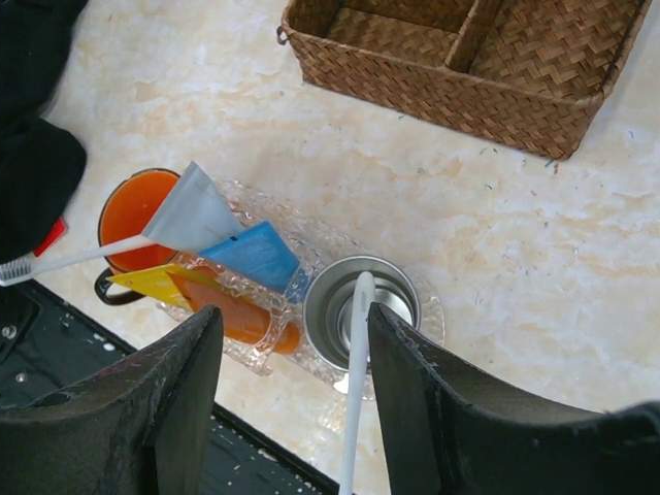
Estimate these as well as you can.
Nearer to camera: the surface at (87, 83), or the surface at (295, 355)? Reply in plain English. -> Of the surface at (87, 83) and the surface at (295, 355), nearest the camera position is the surface at (295, 355).
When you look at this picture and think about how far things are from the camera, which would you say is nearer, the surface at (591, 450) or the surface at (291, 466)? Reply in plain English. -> When the surface at (591, 450) and the surface at (291, 466) are compared by distance to the camera, the closer is the surface at (591, 450).
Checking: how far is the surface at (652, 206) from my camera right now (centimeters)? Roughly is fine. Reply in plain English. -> Along the camera's viewing axis, the surface at (652, 206) is 35 centimeters out.
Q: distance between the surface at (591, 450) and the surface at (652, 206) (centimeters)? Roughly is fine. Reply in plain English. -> The surface at (652, 206) lies at a distance from the surface at (591, 450) of about 39 centimeters.
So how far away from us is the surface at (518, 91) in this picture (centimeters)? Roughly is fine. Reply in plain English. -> The surface at (518, 91) is at a depth of 32 centimeters.
